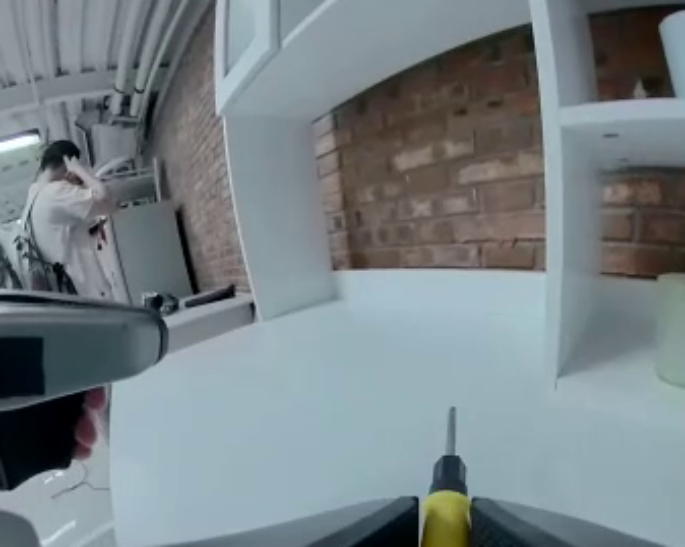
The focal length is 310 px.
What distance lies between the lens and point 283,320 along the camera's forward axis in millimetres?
774

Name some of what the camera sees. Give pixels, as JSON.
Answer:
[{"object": "far-off person", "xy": [61, 212]}]

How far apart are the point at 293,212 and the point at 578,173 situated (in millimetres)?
715

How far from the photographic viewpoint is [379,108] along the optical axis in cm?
78.7

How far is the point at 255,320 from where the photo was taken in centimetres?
140.6

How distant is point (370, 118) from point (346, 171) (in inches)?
6.50

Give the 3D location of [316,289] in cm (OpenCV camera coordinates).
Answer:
(-7.4, 4.4, 90.2)

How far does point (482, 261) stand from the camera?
0.614 metres

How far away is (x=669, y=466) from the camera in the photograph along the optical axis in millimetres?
94

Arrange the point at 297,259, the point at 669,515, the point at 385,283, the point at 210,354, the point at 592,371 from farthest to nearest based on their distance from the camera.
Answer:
the point at 297,259, the point at 385,283, the point at 210,354, the point at 592,371, the point at 669,515

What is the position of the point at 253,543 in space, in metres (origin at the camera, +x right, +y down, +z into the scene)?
(-0.028, 0.064, 0.062)

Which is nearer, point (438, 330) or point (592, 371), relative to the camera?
point (592, 371)

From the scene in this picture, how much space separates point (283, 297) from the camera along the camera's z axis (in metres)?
0.848

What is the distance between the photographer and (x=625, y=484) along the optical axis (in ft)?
0.330

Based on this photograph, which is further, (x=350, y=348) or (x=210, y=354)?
(x=210, y=354)

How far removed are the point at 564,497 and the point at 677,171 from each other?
525 millimetres

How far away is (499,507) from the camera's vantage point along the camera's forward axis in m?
0.070

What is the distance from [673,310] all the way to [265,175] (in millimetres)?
852
